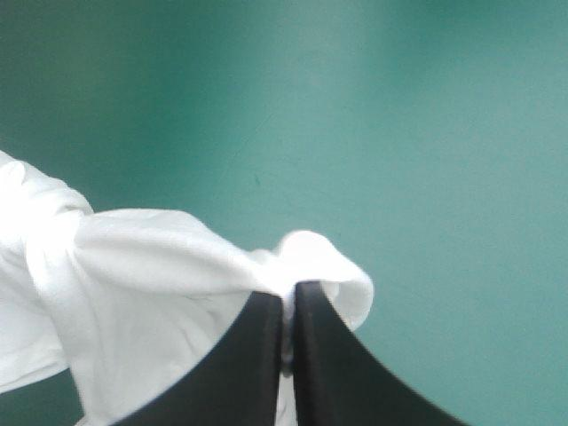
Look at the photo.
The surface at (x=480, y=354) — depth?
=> 30.0 centimetres
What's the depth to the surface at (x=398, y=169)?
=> 34.2 centimetres
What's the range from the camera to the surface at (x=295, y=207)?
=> 33.0 centimetres
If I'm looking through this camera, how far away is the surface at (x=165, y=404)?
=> 6.4 centimetres
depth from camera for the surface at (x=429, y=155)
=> 34.7 centimetres
